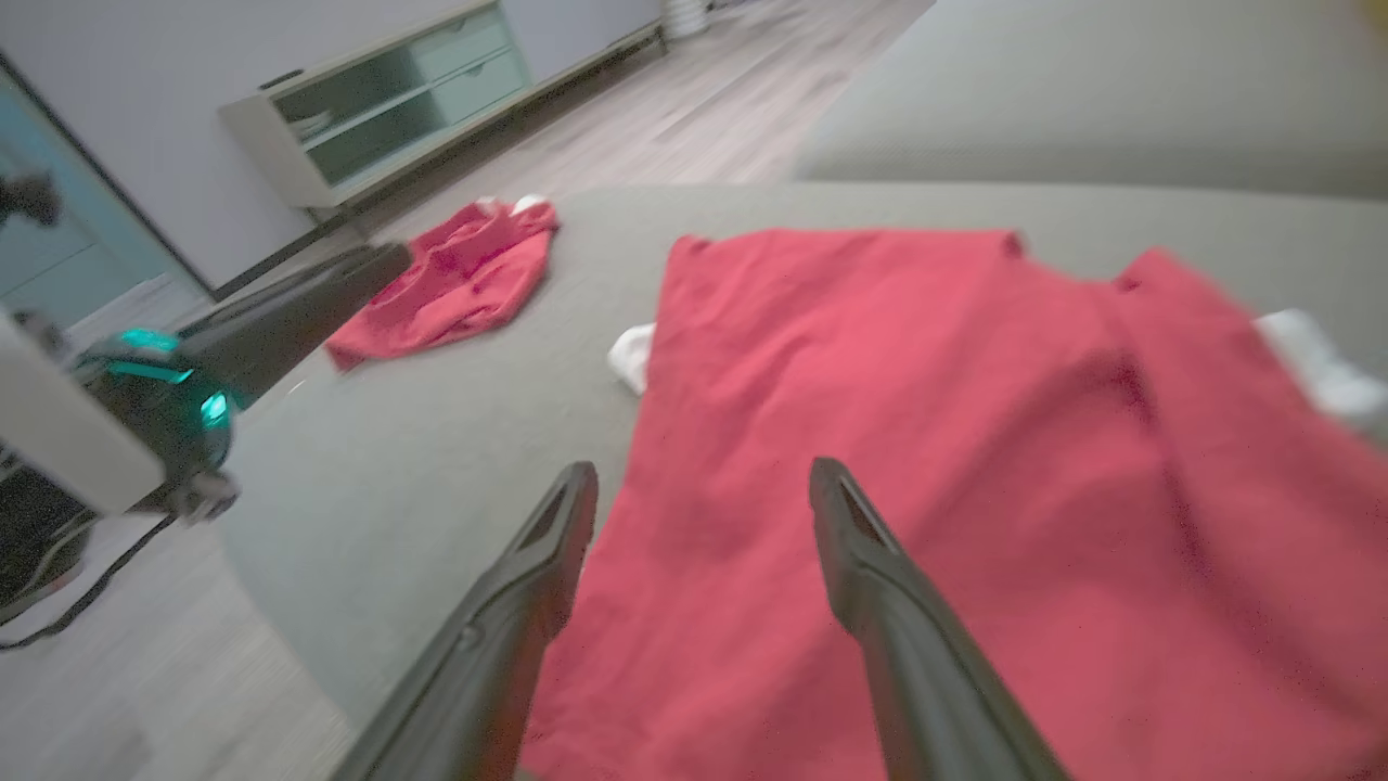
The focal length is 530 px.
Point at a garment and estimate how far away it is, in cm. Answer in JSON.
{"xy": [479, 245], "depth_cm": 44.0}
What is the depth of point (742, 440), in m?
0.214
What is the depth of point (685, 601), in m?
0.208
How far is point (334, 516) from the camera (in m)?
0.327
